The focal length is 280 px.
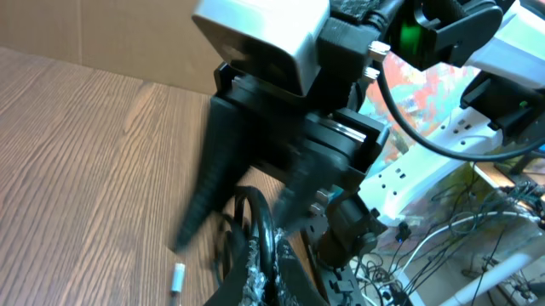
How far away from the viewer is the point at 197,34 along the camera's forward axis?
73.2 centimetres

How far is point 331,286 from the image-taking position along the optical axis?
0.46 metres

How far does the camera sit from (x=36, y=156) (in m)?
0.47

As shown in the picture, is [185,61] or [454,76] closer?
[185,61]

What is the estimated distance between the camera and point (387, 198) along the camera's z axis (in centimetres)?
39.9

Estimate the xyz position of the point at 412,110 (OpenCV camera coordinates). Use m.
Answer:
(0.535, -0.167, 1.060)

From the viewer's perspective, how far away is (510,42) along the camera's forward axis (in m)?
0.26

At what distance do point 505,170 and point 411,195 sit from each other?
1294 mm

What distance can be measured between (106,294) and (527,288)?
2520mm

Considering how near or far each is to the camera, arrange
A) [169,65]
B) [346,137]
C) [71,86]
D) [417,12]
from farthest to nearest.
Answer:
[169,65], [71,86], [417,12], [346,137]

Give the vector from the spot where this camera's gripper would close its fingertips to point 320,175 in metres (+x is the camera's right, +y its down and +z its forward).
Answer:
(0.024, -0.023, 0.038)

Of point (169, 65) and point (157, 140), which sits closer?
point (157, 140)

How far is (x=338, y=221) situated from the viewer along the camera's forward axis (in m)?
0.42

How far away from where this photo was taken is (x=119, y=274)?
14.93 inches

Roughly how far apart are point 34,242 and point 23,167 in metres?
0.15

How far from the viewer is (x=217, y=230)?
0.49 metres

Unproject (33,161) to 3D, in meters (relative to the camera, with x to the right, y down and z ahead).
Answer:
(-0.406, 0.014, 0.464)

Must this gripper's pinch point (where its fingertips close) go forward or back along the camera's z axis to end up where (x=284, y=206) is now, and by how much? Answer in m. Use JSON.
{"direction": "forward", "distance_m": 0.036}

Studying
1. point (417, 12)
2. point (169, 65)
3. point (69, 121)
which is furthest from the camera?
point (169, 65)

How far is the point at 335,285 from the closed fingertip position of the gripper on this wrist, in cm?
42.1

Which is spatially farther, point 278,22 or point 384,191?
point 384,191

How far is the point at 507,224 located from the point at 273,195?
4.405ft

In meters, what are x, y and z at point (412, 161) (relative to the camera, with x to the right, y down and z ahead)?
(0.203, 0.012, 0.403)

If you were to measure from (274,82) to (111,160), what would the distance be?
506 mm

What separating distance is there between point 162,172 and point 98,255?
19.6 cm

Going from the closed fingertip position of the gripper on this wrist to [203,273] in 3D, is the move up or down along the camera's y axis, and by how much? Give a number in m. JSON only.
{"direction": "down", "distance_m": 0.151}

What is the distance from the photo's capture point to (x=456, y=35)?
185 millimetres
